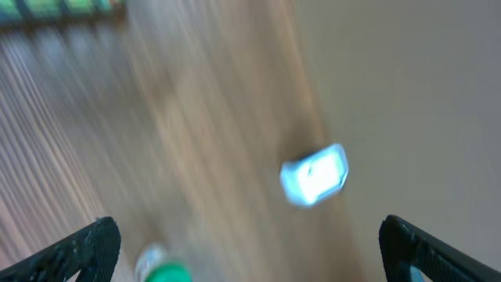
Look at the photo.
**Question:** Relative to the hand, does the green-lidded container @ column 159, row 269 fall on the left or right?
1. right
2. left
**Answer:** 2

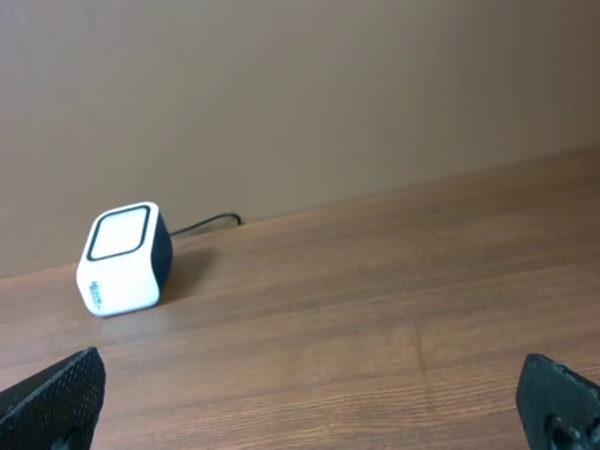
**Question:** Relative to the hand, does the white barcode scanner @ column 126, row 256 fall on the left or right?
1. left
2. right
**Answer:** 1

